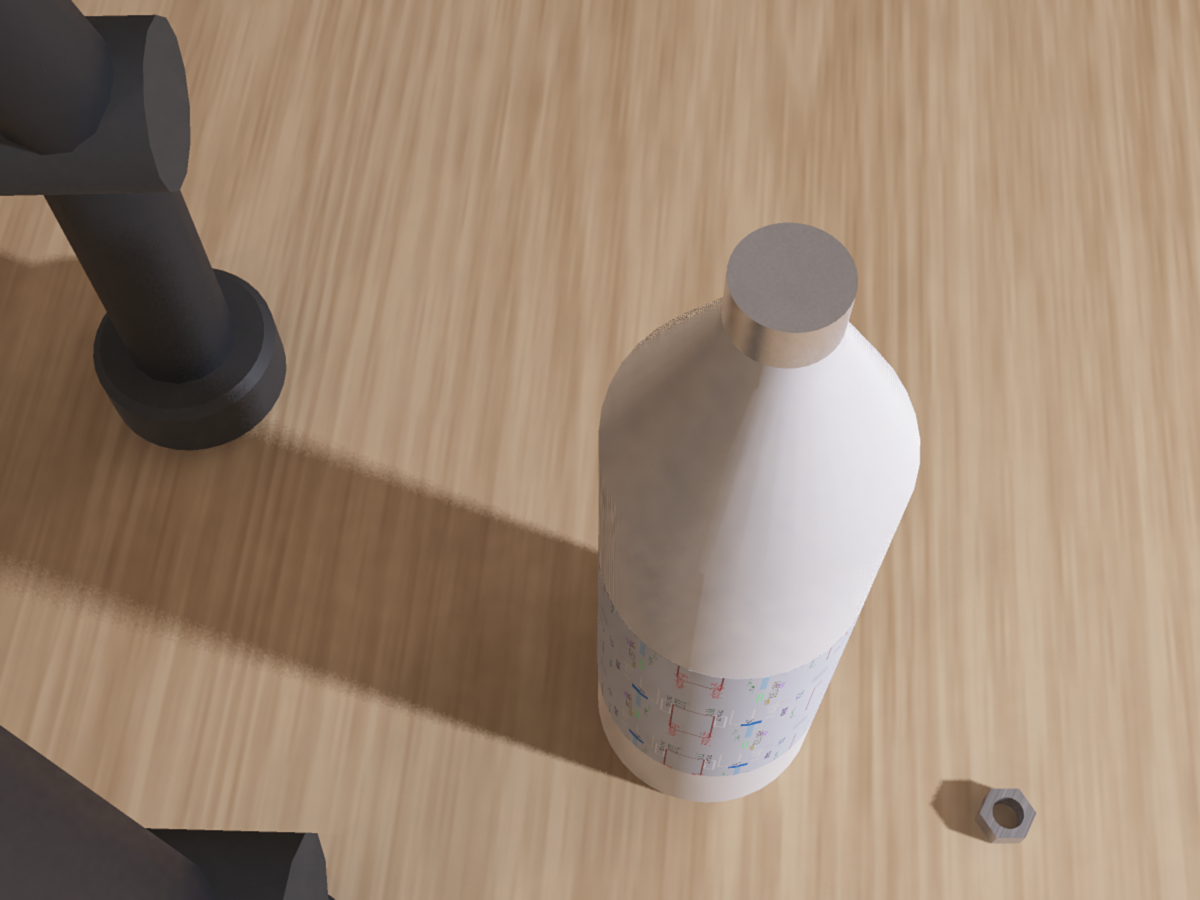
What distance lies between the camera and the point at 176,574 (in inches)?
25.34

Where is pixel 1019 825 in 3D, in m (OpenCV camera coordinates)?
(0.164, 0.147, 0.588)

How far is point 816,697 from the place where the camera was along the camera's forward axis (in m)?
0.523

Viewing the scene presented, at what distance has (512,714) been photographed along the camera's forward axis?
61.6 cm

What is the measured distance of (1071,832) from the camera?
1.952 ft

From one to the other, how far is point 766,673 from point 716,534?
0.292ft

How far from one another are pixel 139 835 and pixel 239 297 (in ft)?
1.206

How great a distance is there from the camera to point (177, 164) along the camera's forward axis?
53.1cm

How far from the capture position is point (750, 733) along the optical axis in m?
0.517

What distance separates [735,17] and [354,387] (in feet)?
0.942

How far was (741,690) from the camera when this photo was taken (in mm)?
472

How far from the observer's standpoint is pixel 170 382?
64.6 cm

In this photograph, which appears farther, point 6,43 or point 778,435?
point 6,43

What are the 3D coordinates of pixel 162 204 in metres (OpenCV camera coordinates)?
(-0.161, -0.090, 0.554)

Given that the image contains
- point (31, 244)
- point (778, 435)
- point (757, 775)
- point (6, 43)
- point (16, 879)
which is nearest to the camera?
point (16, 879)

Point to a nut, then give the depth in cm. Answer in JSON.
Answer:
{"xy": [1013, 802], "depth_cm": 59.4}

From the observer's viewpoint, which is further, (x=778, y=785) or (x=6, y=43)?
(x=778, y=785)

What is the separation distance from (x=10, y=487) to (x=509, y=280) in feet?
0.795
